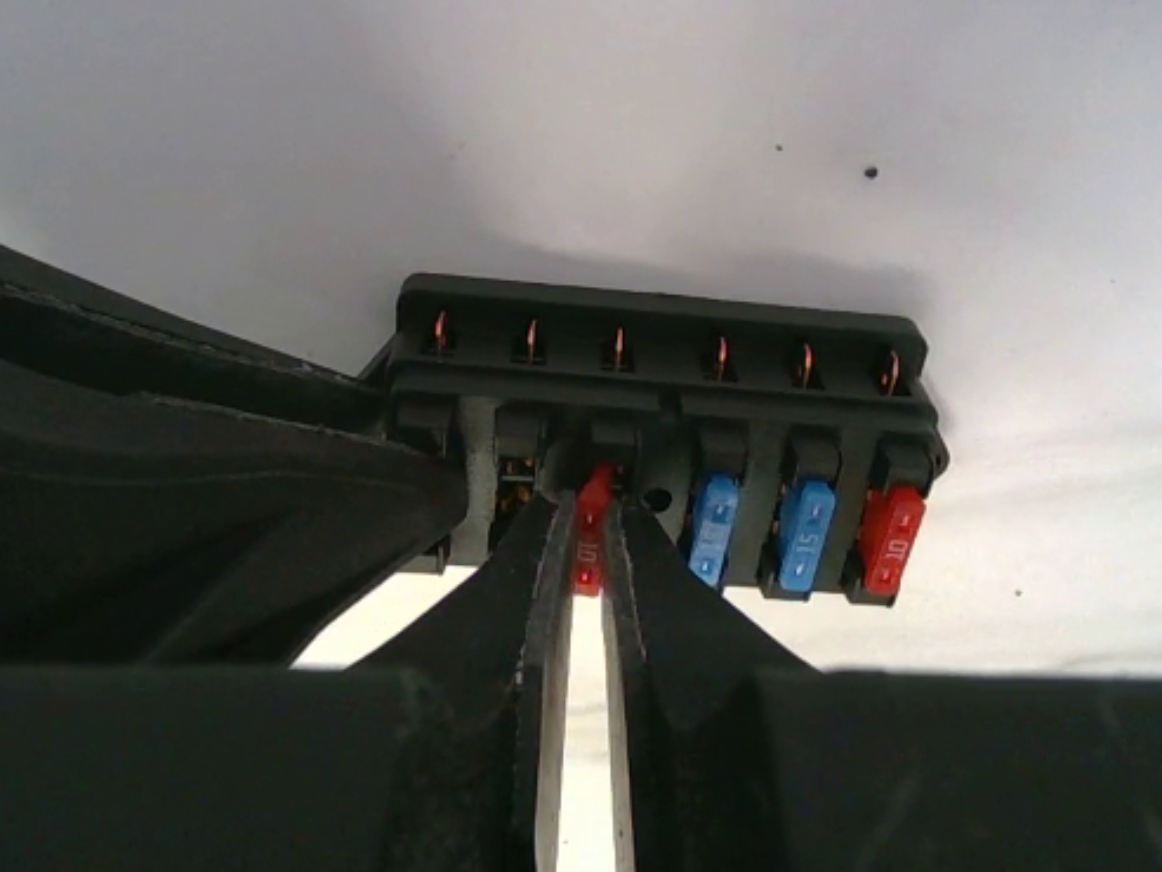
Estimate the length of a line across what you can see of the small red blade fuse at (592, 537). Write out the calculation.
Physical size ~ 2.2 cm
Endpoints: (589, 595), (597, 466)
Size in the image = sqrt((597 - 589)**2 + (595 - 466)**2) = 129 px
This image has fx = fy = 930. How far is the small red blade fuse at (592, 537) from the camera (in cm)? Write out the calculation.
Depth = focal length * physical size / size in the image = 930 * 2.2 / 129 = 15.9 cm
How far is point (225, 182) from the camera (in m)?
0.16
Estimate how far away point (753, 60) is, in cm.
14.8
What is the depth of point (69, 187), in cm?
15.8
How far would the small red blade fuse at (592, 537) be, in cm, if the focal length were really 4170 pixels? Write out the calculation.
Depth = focal length * physical size / size in the image = 4170 * 2.2 / 129 = 71.1 cm
